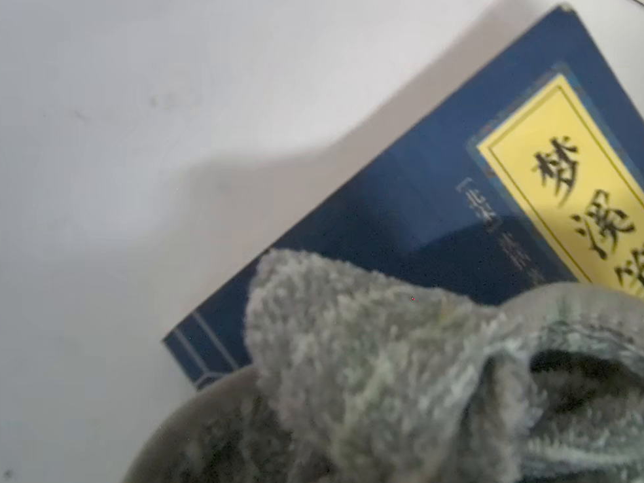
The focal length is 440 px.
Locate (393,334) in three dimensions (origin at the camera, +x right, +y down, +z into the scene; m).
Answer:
(0.012, 0.014, 0.072)

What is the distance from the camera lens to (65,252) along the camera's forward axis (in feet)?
0.415

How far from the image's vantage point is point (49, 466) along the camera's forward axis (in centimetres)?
12.3

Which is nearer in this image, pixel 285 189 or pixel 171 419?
pixel 171 419

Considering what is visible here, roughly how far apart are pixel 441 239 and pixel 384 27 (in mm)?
62

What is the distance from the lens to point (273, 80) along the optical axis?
0.412 feet

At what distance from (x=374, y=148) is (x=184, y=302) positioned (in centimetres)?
6.1

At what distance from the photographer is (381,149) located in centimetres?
12.2

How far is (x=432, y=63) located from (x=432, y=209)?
4.4 cm

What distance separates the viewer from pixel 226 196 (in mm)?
124

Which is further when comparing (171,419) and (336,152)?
(336,152)

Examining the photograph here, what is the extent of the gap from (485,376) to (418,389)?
12 millimetres

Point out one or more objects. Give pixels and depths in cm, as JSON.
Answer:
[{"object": "bunched grey cloth", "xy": [443, 389], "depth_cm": 6.6}, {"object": "yellow title strip", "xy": [593, 218], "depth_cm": 10.5}, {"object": "blue book", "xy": [405, 207], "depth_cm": 11.0}]

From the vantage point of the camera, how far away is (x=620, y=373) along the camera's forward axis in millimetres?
72

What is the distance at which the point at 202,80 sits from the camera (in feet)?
0.417

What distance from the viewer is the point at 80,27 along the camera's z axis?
132 millimetres

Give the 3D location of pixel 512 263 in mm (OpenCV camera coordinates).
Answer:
(49, 5, 107)
